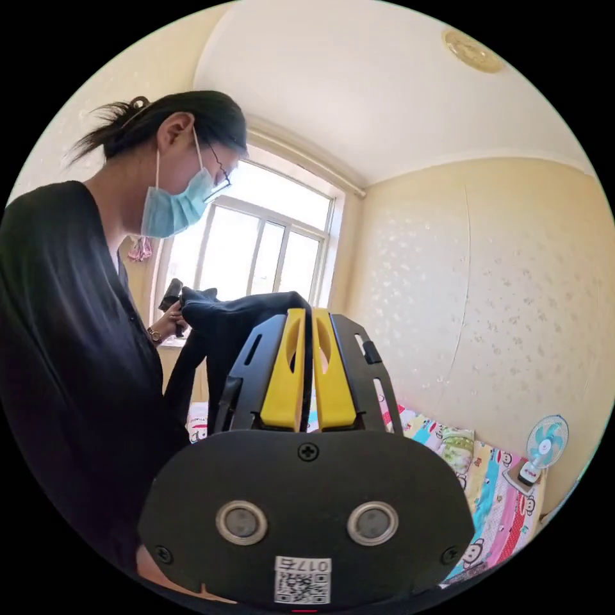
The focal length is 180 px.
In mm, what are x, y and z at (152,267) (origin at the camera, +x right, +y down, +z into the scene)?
(-1279, -390, 1120)

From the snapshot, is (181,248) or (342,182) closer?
(181,248)

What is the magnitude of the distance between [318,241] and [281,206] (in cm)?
63.1

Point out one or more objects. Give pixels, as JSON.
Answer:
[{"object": "small fan", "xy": [543, 448]}, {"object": "bed", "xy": [492, 488]}]

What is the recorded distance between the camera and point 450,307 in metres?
1.24

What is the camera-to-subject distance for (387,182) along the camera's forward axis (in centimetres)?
170.5

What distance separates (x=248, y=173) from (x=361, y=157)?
1241 mm

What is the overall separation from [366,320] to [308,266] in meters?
0.95

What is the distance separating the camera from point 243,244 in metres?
1.66

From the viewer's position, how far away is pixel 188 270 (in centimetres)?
140.2

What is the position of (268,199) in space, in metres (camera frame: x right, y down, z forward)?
(-0.418, -1.246, 1.683)

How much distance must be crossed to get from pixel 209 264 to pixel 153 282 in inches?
21.76

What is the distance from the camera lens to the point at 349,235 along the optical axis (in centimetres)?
206.3

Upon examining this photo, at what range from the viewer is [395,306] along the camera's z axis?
1.69 m

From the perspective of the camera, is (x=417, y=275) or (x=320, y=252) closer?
(x=417, y=275)

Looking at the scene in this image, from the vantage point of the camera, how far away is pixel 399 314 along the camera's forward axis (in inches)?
64.78

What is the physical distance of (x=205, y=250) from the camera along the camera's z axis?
1.47 meters

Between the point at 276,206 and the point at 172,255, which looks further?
the point at 276,206
